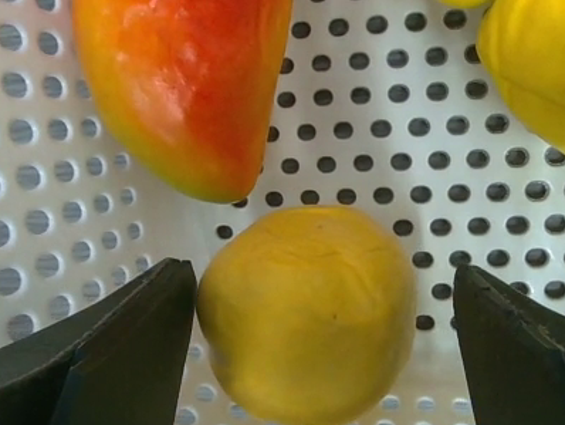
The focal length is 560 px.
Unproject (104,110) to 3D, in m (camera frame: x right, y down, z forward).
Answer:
(-0.046, -0.027, 0.149)

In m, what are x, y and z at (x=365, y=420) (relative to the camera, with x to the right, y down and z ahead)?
(0.025, 0.062, 0.166)

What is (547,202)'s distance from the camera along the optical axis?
16.6cm

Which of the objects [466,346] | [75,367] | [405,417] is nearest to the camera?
[75,367]

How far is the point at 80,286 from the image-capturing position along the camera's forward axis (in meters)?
0.156

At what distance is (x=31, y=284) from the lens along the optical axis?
5.60 inches

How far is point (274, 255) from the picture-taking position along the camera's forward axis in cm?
13.8

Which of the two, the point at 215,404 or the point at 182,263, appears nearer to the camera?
the point at 182,263

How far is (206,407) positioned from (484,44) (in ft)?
0.413

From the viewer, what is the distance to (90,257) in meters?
0.160

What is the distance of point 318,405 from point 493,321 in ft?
0.160

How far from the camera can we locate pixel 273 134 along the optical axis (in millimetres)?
183

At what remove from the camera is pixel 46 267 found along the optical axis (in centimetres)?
14.7

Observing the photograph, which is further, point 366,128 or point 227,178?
point 366,128

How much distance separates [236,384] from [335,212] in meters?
0.051

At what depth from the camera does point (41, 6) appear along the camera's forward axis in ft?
0.492

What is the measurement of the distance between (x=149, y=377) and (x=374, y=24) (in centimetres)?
12.0

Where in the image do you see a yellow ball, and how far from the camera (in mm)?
(307, 316), 133 mm
